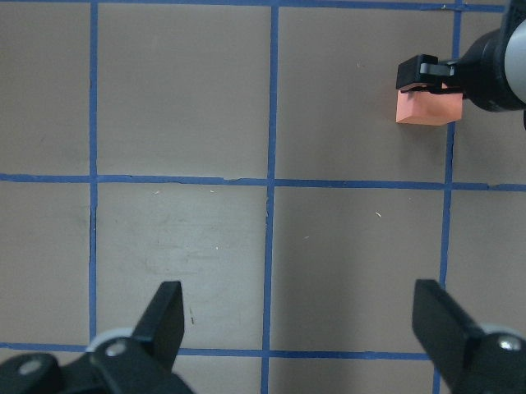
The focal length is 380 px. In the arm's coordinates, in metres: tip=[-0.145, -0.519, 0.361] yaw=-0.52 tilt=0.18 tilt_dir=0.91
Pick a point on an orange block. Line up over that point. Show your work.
Orange block: at (417, 107)
Going straight down, the gripper lands at: (278, 215)
Gap right in the picture ≈ 0.164 m
Gap up in the picture ≈ 0.133 m
Picture right, in the arm's axes = (cos(yaw), sin(yaw)) = (cos(-0.52), sin(-0.52)) = (0.868, -0.497)
Picture up, in the arm's axes = (-sin(yaw), cos(yaw)) = (0.497, 0.868)
Move = gap right * picture right + gap up * picture up = 0.164 * (0.868, -0.497) + 0.133 * (0.497, 0.868) = (0.208, 0.034) m
Goal = tip + move = (-0.145, -0.519) + (0.208, 0.034) = (0.063, -0.485) m
Length of the move = sqrt(0.208^2 + 0.034^2) = 0.211 m
Lined up before the move (within 0.02 m)? 0.211 >= 0.02, so no
